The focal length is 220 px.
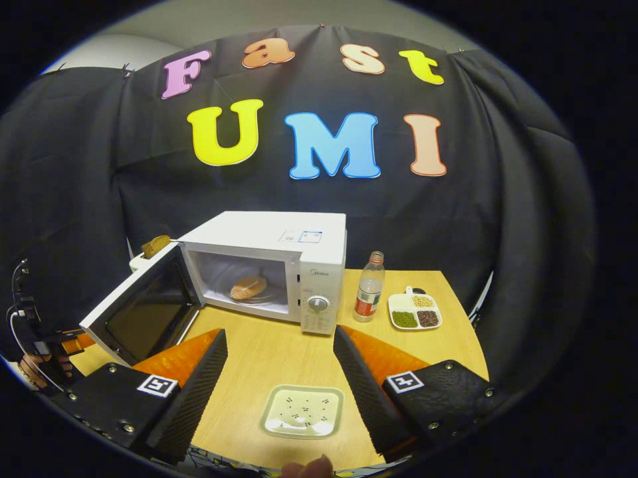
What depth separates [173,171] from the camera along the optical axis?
27.86 inches

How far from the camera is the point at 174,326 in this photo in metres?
0.40

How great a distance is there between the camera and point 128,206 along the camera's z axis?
67.1 centimetres

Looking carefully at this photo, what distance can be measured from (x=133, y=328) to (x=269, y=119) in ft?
2.76

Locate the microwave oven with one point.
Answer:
[276,265]

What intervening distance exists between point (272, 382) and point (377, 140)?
0.86m

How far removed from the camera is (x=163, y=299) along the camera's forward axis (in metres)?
0.37

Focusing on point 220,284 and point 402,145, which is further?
point 402,145

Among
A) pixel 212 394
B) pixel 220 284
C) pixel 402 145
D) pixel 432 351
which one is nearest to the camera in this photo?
pixel 212 394

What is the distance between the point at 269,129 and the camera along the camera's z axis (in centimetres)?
68.1

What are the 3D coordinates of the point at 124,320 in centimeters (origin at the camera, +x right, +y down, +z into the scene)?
(-34.2, 17.3, 23.6)

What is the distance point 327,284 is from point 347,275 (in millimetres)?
342

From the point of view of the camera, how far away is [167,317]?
0.38m

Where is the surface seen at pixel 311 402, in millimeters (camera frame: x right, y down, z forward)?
(7, 352, 293)

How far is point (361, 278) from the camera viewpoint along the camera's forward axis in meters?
0.49

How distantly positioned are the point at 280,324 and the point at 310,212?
465 millimetres

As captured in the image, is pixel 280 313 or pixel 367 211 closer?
pixel 280 313

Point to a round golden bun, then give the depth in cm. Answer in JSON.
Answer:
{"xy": [248, 287], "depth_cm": 53.7}

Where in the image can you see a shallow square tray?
(303,411)

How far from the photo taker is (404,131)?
0.66 metres

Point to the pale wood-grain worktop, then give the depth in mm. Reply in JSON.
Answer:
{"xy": [276, 352], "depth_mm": 415}
